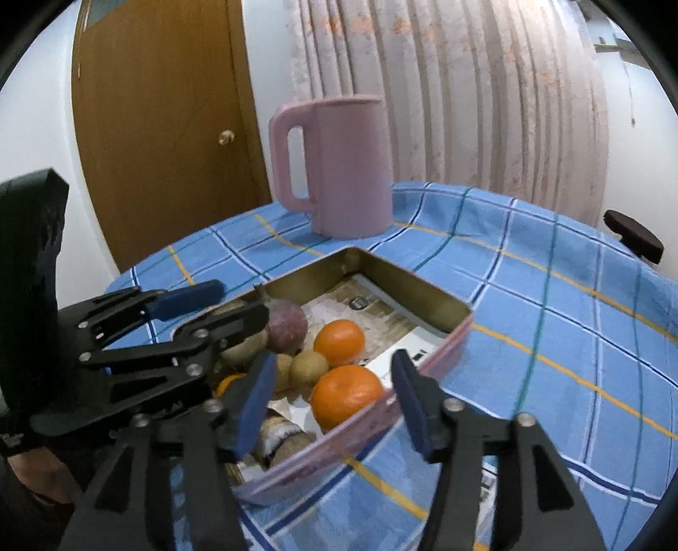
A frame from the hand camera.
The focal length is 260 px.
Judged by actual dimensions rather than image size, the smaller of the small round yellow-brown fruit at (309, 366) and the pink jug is the small round yellow-brown fruit.
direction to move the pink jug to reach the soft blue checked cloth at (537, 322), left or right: right
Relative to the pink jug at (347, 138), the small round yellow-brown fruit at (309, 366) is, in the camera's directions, 3.7cm left, 25.7cm down and 13.6cm back.
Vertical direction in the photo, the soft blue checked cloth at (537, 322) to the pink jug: up.
